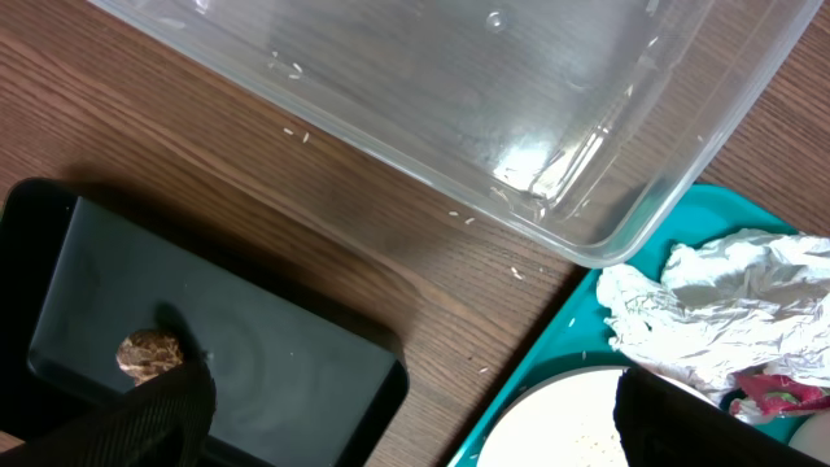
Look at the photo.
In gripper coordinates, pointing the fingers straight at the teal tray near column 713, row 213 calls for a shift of 0.189 meters to the right and 0.032 meters down.
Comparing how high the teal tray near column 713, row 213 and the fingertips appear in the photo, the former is higher.
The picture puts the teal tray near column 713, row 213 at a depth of 0.264 meters.
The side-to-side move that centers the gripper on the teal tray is 0.189 meters to the right.
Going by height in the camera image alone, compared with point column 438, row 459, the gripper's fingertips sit higher.
